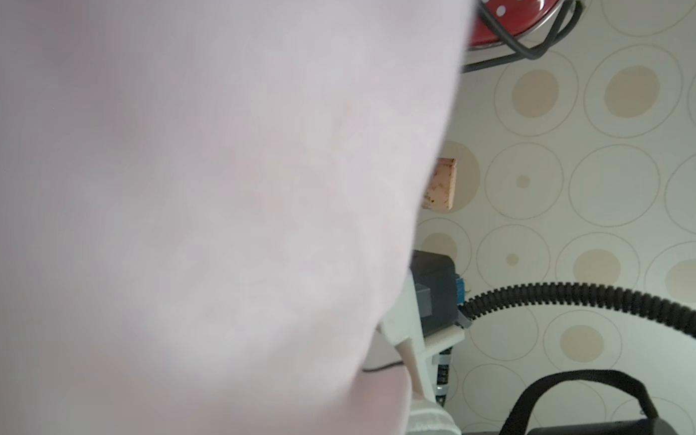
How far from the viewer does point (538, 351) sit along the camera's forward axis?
522mm

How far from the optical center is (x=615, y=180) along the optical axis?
1.472ft

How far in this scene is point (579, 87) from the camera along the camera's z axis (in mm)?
453

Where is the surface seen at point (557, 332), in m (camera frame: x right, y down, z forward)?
(0.330, 0.170, 0.507)

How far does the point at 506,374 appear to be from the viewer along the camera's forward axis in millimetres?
548

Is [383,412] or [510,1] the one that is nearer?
[383,412]

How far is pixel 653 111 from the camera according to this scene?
42.3 cm

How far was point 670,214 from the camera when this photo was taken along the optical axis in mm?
428

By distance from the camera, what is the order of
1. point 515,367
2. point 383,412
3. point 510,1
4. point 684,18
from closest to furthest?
point 383,412 < point 510,1 < point 684,18 < point 515,367

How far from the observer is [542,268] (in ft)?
1.64

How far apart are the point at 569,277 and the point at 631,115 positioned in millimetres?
219

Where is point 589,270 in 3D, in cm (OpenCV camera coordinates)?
(35.4, 7.3, 47.4)

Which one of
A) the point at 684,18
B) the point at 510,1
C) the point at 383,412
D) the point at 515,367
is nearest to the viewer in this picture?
the point at 383,412

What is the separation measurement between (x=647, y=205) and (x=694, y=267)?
96 mm

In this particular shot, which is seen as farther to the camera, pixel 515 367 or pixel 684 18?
pixel 515 367

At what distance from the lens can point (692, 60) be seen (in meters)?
0.40

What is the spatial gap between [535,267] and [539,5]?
362mm

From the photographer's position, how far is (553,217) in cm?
48.6

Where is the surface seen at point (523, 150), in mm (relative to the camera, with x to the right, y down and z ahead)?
(259, -91, 492)

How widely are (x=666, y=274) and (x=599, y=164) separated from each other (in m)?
0.17

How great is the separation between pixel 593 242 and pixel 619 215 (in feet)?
0.15

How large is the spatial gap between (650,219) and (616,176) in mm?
70
